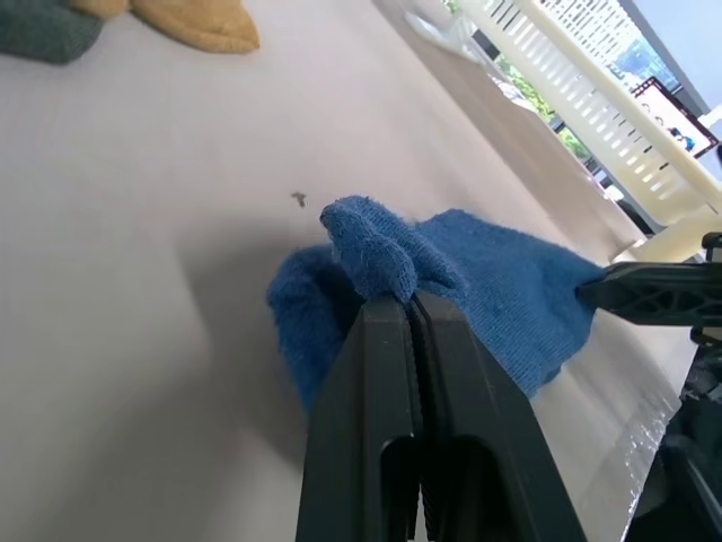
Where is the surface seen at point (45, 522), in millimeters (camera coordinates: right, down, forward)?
(-53, 42, 74)

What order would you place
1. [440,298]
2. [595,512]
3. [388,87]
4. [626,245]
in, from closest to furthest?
[440,298]
[595,512]
[388,87]
[626,245]

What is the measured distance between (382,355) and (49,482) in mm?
63

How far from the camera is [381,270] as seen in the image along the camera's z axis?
0.324 feet

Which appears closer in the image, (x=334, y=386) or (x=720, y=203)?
(x=334, y=386)

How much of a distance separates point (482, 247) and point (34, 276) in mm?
161

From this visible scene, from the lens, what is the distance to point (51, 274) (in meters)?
0.100

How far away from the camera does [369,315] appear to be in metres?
0.081

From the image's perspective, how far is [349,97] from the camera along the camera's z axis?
0.263m

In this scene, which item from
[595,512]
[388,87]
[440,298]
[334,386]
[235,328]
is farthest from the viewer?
[388,87]

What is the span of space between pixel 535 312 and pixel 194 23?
19.3 centimetres

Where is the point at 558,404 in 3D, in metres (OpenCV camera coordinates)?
(0.089, 0.059, 0.198)

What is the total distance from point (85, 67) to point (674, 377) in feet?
1.237

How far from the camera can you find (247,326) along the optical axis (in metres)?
0.122

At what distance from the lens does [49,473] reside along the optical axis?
7.8 centimetres

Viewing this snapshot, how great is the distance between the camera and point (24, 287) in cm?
9.5

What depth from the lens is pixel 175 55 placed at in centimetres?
18.4

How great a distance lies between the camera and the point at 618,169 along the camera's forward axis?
0.354 meters

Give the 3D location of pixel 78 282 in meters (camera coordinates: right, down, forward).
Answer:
(-0.065, 0.002, 0.102)

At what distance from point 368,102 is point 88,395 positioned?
23.7 cm

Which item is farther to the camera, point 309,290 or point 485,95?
point 485,95

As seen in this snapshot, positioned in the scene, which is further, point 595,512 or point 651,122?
point 651,122

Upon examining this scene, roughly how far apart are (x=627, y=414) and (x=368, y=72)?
26.6 cm
